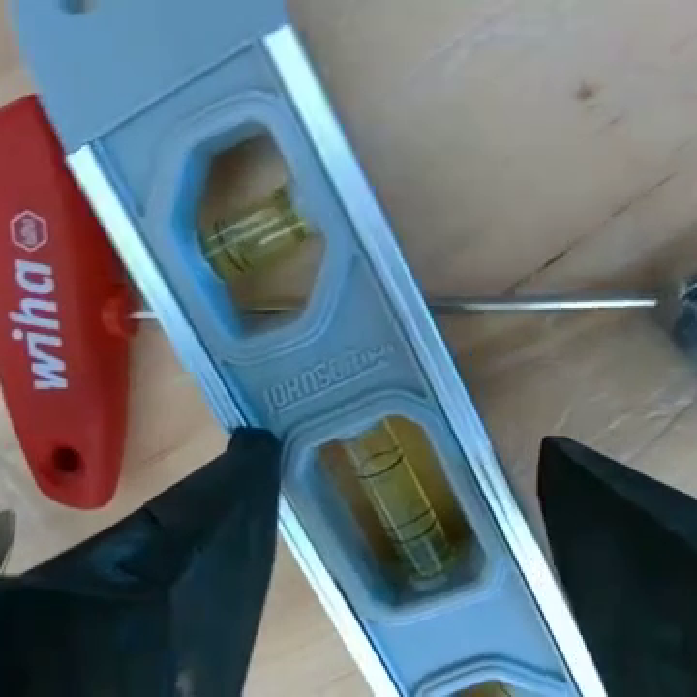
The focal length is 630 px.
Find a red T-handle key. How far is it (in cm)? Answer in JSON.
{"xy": [60, 299], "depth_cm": 10.0}
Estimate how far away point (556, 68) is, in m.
0.09
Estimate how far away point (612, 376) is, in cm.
10.0
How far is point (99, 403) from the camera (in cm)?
11.0
